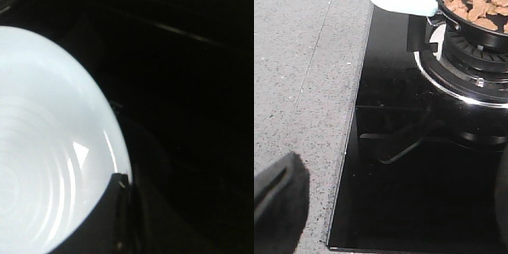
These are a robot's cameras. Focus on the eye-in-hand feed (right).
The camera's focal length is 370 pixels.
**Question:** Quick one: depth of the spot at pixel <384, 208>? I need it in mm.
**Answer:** Approximately 314 millimeters.

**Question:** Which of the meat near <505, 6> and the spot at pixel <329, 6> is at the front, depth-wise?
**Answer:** Should be the meat near <505, 6>.

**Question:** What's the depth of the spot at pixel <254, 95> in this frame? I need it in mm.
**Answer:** Roughly 404 millimeters.

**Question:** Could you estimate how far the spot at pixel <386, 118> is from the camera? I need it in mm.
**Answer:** The camera is 377 millimeters from the spot at pixel <386, 118>.

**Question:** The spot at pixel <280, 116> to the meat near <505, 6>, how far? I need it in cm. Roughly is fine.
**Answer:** Close to 26 centimeters.

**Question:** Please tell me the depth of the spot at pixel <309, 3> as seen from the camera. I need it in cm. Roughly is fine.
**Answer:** I'd say 52 centimeters.

